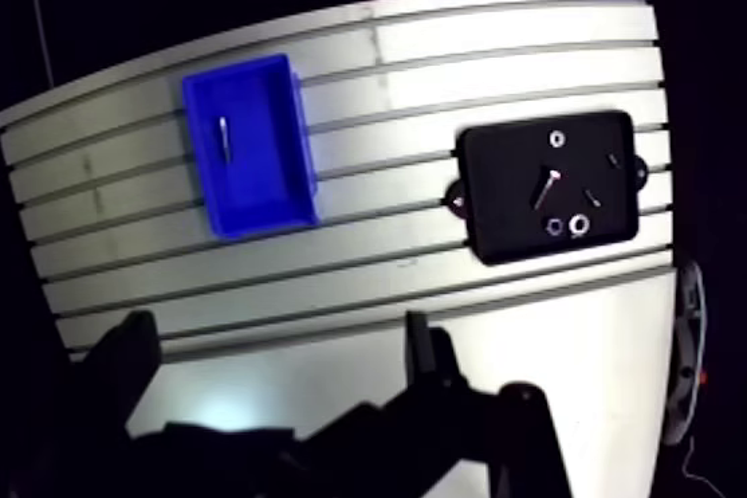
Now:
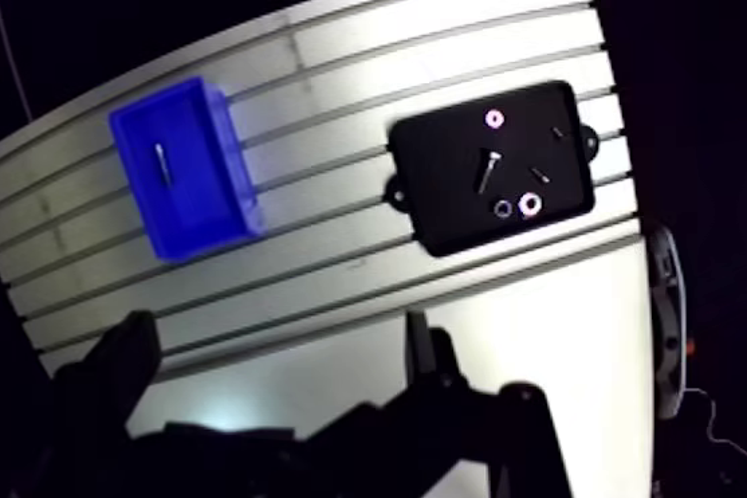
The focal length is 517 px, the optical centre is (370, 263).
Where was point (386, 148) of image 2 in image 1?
[452, 153]
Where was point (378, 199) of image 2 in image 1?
[438, 202]
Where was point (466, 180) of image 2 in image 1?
[523, 194]
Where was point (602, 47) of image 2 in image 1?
[660, 85]
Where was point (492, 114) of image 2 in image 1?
[555, 134]
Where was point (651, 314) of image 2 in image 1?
[671, 343]
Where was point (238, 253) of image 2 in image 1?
[290, 237]
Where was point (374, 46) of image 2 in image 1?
[454, 52]
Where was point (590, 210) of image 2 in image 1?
[633, 237]
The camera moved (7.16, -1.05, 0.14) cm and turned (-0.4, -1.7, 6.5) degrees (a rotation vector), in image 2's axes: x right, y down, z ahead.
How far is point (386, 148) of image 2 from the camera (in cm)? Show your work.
Same point in image 1: (452, 153)
Lens distortion: small
Without the rotation = (452, 153) rotated by (0.4, 1.7, -6.5) degrees = (455, 139)
Parallax in x = 455 - 386 = 69 px
Pixels from centre = 455 - 370 = 85 px
Depth = (focal length * move right - pixels from centre * move ahead) / parallax = (517 * 7.16 - 85 * 0.14) / 69 = (3701.72 - 11.9) / 69 = 3689.82 / 69 = 53.5 cm
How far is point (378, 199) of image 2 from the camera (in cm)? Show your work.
Same point in image 1: (438, 202)
Lens distortion: small
Without the rotation = (438, 202) rotated by (0.4, 1.7, -6.5) degrees = (446, 190)
Parallax in x = 446 - 378 = 68 px
Pixels from centre = 446 - 370 = 76 px
Depth = (focal length * move right - pixels from centre * move ahead) / parallax = (517 * 7.16 - 76 * 0.14) / 68 = (3701.72 - 10.64) / 68 = 3691.08 / 68 = 54.3 cm
